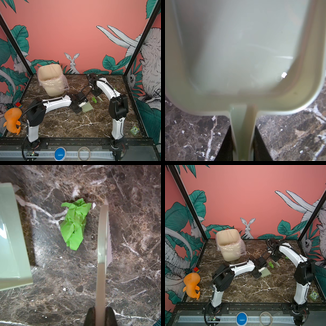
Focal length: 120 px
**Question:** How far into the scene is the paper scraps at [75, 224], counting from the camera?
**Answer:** roughly 0.175 metres

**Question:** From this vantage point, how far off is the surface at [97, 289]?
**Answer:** roughly 0.091 metres

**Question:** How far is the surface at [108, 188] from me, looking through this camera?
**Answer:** roughly 0.172 metres

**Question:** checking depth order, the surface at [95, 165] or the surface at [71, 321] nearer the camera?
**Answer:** the surface at [95, 165]

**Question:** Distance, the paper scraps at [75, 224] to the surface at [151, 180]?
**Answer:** roughly 0.132 metres

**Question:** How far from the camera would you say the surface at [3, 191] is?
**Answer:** roughly 0.164 metres

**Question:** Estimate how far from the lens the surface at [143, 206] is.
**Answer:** roughly 0.188 metres

